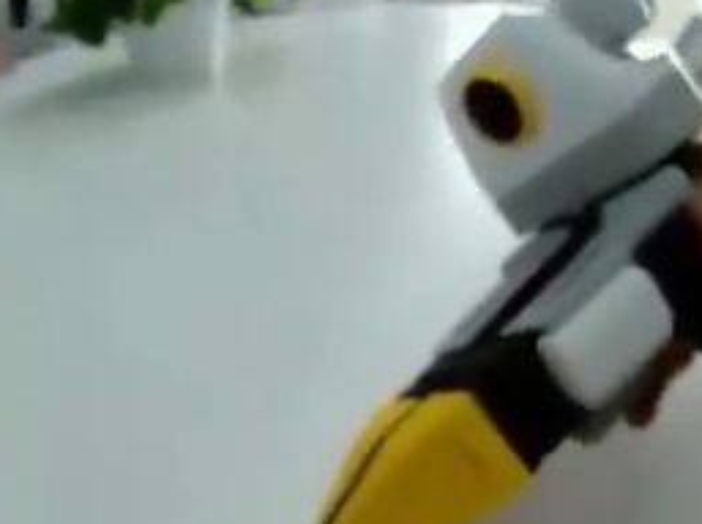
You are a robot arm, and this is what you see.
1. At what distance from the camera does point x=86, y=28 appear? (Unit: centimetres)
64.5 centimetres
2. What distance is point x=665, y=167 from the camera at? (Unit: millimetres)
151 millimetres
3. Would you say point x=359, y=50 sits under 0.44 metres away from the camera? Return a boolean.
false
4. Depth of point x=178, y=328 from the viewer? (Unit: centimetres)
26.6 centimetres
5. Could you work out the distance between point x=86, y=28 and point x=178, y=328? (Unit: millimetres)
565 millimetres
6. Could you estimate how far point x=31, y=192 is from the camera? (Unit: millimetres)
419 millimetres
